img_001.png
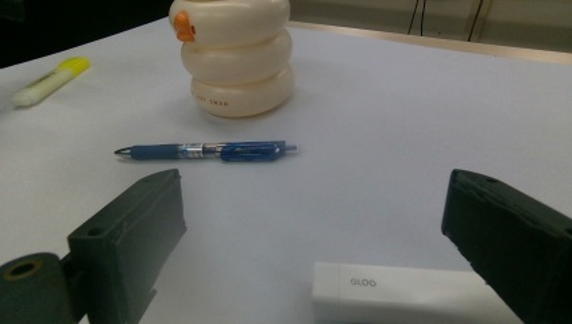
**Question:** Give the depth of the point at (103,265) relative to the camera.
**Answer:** Around 5.6 cm

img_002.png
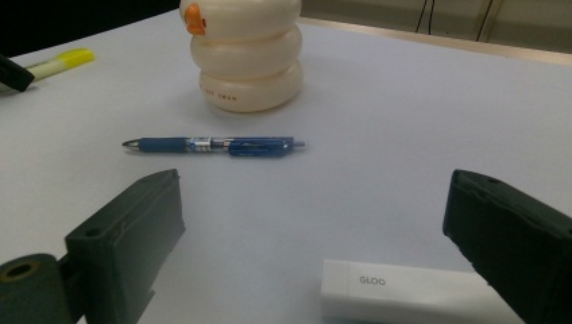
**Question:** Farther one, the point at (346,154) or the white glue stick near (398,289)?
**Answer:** The point at (346,154)

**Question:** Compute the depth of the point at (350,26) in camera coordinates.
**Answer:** Around 51.9 cm

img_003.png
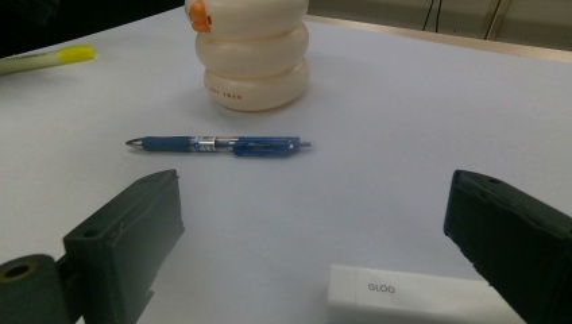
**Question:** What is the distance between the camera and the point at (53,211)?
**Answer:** Around 19.2 cm

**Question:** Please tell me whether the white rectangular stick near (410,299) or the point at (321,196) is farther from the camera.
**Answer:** The point at (321,196)

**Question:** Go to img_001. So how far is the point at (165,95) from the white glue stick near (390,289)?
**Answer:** Around 29.8 cm

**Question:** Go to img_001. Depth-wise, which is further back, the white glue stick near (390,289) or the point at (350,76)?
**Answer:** The point at (350,76)

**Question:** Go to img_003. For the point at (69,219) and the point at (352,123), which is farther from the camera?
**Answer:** The point at (352,123)

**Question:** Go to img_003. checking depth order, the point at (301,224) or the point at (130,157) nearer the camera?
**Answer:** The point at (301,224)

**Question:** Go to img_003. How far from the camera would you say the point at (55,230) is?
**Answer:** Around 17.9 cm

